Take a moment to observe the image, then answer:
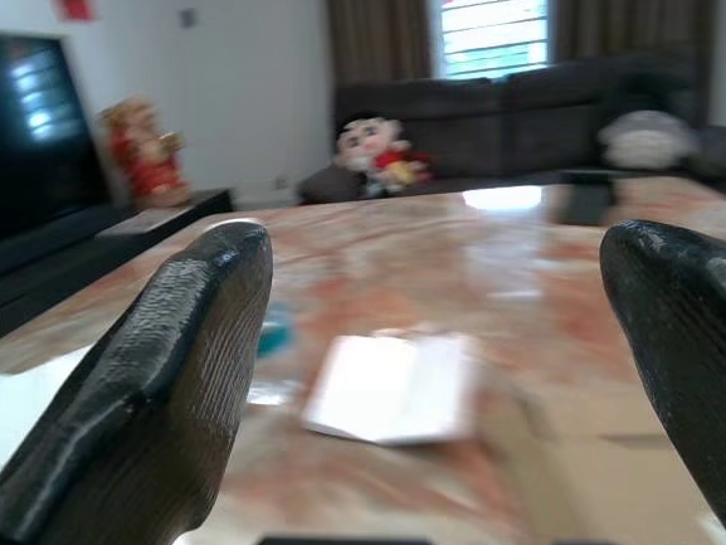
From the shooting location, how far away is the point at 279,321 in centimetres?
35.6

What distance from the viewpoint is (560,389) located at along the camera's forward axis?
0.333 metres

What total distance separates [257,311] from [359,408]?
0.259 m

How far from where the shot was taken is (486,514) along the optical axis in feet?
0.842

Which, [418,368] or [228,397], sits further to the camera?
[418,368]

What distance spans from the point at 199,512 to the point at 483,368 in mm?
324

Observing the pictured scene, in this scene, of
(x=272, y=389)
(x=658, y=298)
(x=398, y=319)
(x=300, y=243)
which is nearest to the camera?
(x=658, y=298)

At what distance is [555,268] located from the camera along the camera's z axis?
0.524 metres

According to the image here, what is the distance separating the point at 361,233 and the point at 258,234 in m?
0.673

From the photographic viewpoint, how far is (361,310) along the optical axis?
1.612 ft

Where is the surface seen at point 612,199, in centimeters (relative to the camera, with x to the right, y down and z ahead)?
(31.8, -9.4, 65.2)

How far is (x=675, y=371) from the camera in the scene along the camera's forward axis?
7.8 cm

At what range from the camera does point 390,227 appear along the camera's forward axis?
78.0 centimetres

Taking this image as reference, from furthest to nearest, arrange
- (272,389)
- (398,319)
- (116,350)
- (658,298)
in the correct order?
(398,319) > (272,389) > (658,298) > (116,350)

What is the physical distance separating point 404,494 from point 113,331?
0.246 m

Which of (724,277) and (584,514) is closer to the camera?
(724,277)

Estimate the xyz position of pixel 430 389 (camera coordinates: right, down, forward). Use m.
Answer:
(0.043, 0.074, 0.327)

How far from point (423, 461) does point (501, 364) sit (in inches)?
4.38

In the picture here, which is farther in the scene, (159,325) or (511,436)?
(511,436)

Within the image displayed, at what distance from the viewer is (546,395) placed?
1.078 ft

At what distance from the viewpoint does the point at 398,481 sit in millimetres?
286

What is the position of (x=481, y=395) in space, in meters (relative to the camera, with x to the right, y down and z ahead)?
(0.079, 0.082, 0.343)

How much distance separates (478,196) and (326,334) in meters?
0.495
